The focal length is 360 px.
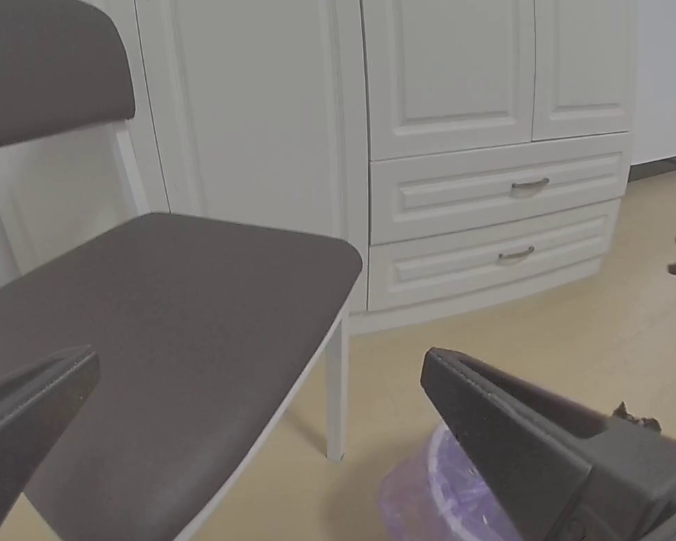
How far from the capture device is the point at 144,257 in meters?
0.393

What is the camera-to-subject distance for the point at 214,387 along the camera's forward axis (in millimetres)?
244

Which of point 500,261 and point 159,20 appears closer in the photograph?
point 159,20

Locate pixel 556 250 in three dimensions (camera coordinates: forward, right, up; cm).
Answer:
(94.7, 60.0, 3.0)

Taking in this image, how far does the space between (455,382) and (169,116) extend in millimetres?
628

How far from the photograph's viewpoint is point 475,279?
91.9 cm

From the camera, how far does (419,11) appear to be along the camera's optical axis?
0.550m

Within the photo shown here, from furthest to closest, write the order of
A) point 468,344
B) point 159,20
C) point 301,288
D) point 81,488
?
point 468,344 > point 159,20 > point 301,288 > point 81,488

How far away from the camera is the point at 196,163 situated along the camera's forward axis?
601mm

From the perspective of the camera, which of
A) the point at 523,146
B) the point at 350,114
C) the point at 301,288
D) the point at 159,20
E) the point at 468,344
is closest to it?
the point at 301,288

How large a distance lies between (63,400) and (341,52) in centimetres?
64.3

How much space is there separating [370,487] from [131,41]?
86.9 cm

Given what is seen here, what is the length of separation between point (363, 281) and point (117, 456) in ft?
2.232

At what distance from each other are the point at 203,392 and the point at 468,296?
2.722 ft

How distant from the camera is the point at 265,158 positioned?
0.629 metres

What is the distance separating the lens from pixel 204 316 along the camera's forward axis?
0.308 m

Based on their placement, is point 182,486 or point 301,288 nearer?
point 182,486

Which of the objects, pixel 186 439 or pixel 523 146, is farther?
pixel 523 146

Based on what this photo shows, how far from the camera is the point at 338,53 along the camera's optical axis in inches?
21.95

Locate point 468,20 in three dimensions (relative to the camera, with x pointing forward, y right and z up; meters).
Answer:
(0.579, 0.277, 0.457)

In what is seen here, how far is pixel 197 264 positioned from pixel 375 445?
1.646ft

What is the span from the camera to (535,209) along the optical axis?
0.847 m

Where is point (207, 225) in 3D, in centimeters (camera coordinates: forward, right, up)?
(47.4, -18.0, 5.8)
